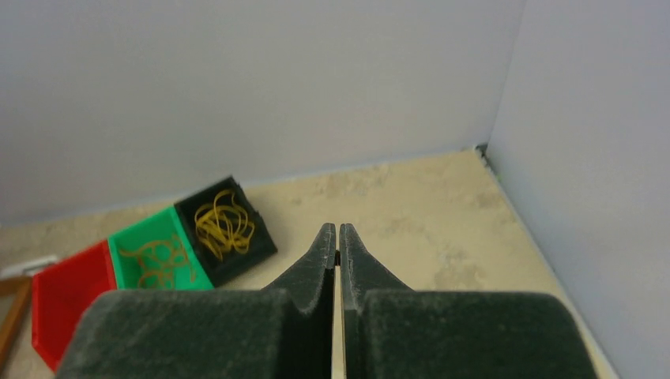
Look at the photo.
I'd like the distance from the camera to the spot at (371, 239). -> 63.8 centimeters
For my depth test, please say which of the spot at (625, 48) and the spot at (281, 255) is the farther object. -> The spot at (281, 255)
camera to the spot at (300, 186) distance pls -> 74.4 centimeters
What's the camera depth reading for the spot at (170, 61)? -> 55.5 centimeters
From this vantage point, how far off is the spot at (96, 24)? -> 50.2 centimeters
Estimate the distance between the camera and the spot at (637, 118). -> 39.0 centimeters
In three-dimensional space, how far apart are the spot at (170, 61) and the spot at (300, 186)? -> 33.5 centimeters
